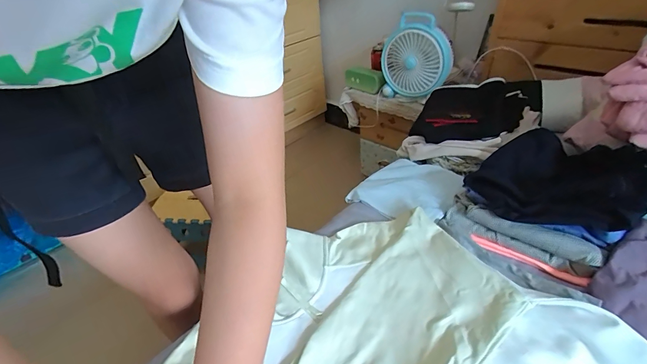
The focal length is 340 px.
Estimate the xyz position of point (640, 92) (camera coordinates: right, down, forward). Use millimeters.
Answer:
(462, -130, 486)

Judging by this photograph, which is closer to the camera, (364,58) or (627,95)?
(627,95)

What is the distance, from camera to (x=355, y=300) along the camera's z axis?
495 millimetres

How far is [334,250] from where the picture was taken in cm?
56.9

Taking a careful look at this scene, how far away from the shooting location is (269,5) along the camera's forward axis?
0.21 meters

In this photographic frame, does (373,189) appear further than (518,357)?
Yes

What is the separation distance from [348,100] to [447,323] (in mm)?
931

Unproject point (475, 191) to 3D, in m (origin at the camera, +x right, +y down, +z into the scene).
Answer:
(0.269, 0.017, 0.589)

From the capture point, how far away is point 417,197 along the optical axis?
0.66 m

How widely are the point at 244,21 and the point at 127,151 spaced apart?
1.022 feet

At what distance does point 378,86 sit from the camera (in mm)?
1121

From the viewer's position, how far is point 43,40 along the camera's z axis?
0.614 feet

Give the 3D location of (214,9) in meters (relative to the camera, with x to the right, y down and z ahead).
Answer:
(-0.065, -0.103, 0.201)

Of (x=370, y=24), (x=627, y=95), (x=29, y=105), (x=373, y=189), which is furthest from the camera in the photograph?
(x=370, y=24)

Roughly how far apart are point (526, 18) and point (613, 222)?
81.1 centimetres

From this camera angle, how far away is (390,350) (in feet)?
1.43

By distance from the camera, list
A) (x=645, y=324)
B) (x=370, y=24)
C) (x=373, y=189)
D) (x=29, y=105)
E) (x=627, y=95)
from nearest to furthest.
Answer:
1. (x=29, y=105)
2. (x=645, y=324)
3. (x=627, y=95)
4. (x=373, y=189)
5. (x=370, y=24)

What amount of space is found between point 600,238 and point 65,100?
710mm

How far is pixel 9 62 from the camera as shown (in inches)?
7.34

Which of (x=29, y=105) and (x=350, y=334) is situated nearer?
(x=29, y=105)

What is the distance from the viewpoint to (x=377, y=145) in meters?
1.31

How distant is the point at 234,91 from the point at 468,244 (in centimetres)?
45.7

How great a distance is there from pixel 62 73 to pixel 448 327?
478 mm
